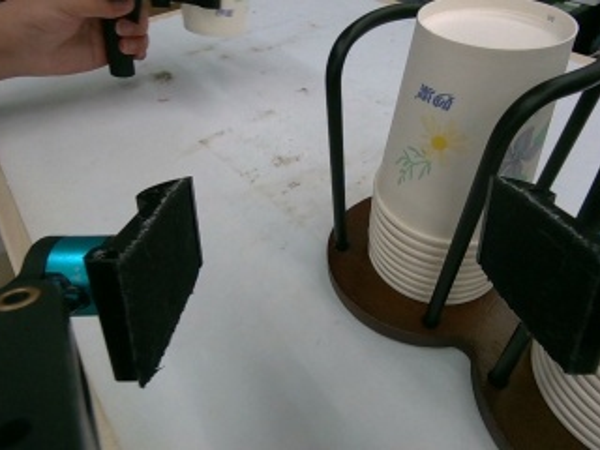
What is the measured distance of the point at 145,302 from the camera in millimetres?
77

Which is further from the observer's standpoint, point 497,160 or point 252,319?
point 252,319

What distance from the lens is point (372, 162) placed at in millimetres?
307

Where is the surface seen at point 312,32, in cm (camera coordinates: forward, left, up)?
(50.3, -1.5, 23.8)

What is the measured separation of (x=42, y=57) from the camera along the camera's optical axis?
13.74 inches

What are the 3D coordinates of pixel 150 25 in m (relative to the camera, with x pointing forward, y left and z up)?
(0.551, 0.201, 0.270)

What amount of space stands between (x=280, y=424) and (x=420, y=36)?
16.5cm

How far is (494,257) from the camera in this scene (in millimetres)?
103

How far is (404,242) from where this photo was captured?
0.605ft

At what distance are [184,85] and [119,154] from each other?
12.2 cm

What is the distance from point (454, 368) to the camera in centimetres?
19.0

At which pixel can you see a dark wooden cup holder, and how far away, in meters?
[398, 314], 0.200 meters

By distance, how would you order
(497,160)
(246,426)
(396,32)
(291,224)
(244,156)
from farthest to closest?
(396,32) → (244,156) → (291,224) → (246,426) → (497,160)

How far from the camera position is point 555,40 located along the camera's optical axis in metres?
0.13

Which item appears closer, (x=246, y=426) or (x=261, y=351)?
(x=246, y=426)

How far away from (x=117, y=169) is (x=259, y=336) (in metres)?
0.19

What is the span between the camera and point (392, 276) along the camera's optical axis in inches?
8.06

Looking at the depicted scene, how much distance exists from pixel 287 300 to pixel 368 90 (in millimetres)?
248
